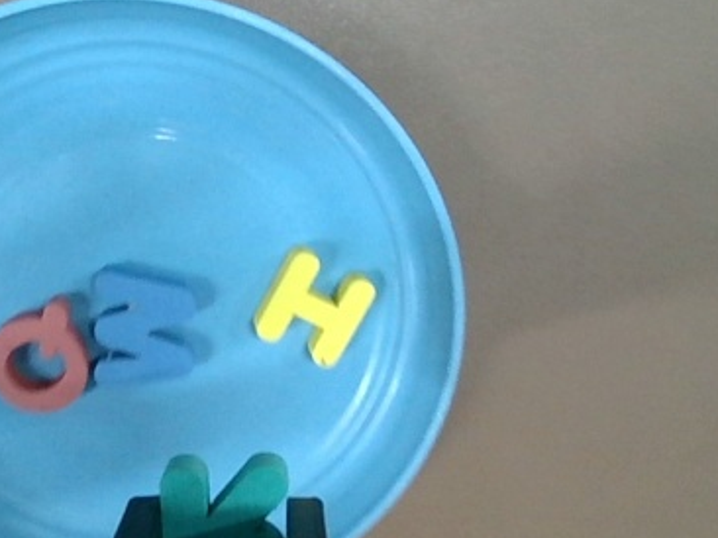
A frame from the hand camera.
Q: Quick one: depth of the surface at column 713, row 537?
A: 30.5 cm.
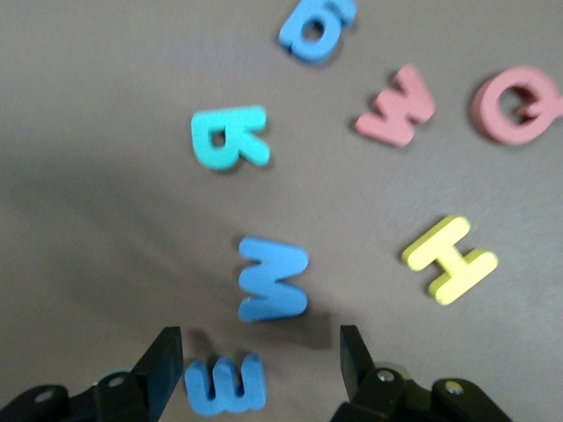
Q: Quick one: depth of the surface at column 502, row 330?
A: 16.1 cm.
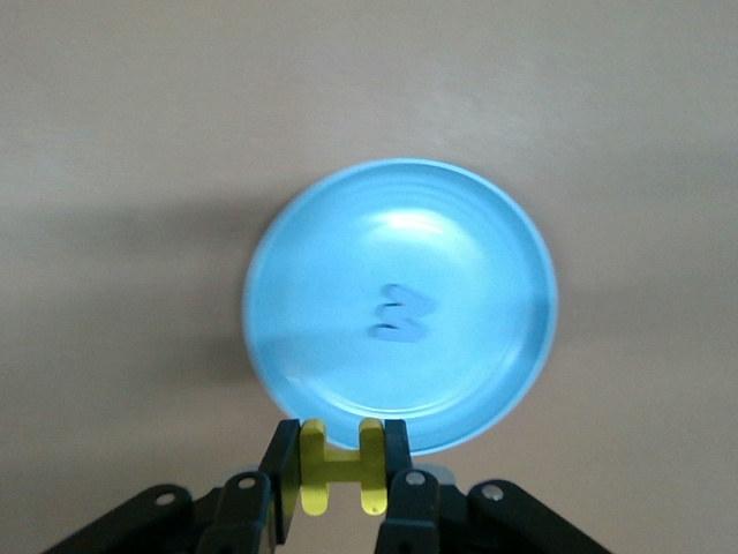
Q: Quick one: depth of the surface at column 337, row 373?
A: 30.7 cm.
